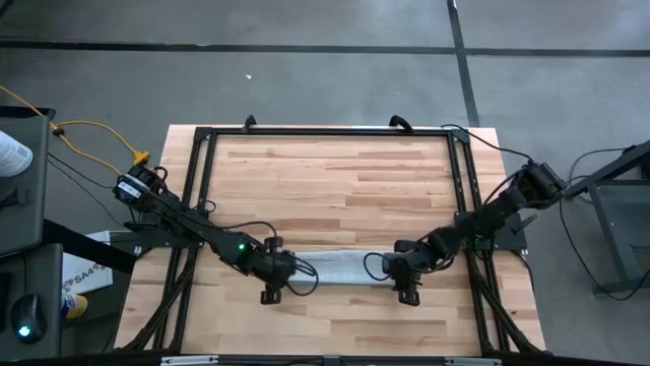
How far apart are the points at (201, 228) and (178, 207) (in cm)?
6.5
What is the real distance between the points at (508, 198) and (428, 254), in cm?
21.8
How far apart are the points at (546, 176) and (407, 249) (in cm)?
40.0
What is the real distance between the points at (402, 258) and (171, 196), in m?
0.533
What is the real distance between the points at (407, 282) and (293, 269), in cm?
31.2
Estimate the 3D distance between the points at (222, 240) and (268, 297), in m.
0.216
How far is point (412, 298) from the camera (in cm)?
83.7
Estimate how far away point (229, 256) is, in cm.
72.2
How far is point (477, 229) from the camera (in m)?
0.717
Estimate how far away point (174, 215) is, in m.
0.666
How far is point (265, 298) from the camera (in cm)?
83.3
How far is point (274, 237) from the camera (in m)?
0.911
